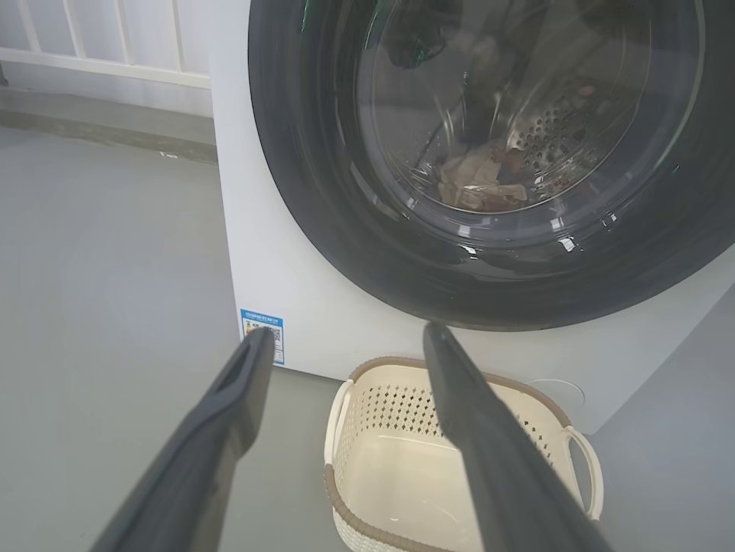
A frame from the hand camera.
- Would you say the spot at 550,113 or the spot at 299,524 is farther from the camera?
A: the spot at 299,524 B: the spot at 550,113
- A
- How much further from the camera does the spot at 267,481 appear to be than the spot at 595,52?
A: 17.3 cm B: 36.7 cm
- A
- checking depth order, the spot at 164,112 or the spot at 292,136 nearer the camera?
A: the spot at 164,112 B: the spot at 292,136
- B
